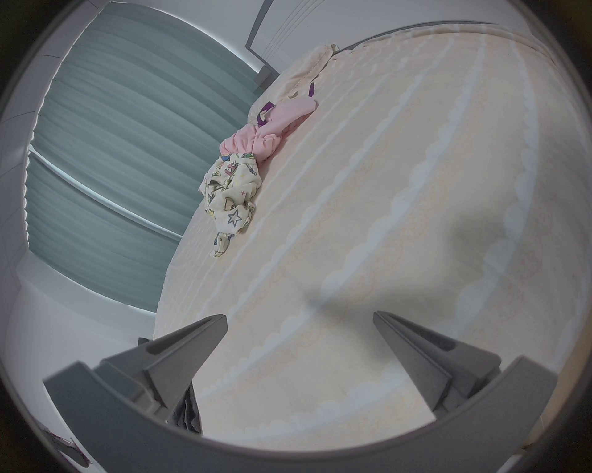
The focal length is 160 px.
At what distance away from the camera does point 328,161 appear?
0.637ft

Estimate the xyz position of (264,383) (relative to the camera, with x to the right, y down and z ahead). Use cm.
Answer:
(-3.1, 14.4, 12.1)

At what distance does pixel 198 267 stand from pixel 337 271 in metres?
0.446

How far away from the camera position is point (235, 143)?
36.4cm

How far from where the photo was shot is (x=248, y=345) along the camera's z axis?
0.519ft

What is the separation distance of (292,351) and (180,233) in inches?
74.30

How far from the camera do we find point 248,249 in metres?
0.242

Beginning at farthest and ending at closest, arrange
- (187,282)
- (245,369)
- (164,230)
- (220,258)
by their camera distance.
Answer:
(164,230), (187,282), (220,258), (245,369)

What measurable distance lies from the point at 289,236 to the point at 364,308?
114 mm

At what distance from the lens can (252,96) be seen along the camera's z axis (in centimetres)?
113.4

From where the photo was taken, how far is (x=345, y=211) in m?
0.145

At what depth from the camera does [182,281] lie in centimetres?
54.5

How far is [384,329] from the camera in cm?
7.1

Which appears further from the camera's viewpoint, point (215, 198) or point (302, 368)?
point (215, 198)

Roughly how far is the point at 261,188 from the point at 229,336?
0.874ft

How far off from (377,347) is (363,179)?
14.2cm

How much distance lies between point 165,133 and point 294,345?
5.670ft

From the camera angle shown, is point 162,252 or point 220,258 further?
point 162,252

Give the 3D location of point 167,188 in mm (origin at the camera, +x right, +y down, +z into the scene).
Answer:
(-1221, -464, 1242)

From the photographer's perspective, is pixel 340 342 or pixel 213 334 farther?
pixel 340 342

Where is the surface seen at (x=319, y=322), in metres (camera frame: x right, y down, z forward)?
(0.019, 0.067, 0.117)

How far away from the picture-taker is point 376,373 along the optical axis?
0.073 m

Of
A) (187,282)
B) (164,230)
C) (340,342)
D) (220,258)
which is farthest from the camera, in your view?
(164,230)
